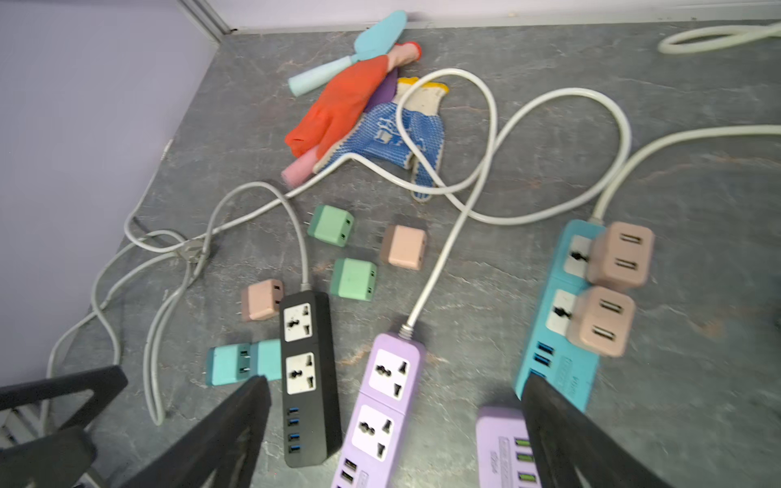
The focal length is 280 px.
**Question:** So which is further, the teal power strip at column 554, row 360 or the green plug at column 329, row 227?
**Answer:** From the camera's viewpoint, the farther of the teal power strip at column 554, row 360 and the green plug at column 329, row 227 is the green plug.

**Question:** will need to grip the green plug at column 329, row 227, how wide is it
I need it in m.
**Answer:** Edge to edge, the green plug at column 329, row 227 spans 0.050 m.

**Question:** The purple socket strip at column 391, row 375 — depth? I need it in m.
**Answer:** Looking through the camera, the purple socket strip at column 391, row 375 is about 0.264 m away.

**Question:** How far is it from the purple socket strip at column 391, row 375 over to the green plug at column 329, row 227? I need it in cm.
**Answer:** The vector from the purple socket strip at column 391, row 375 to the green plug at column 329, row 227 has a length of 17.1 cm.

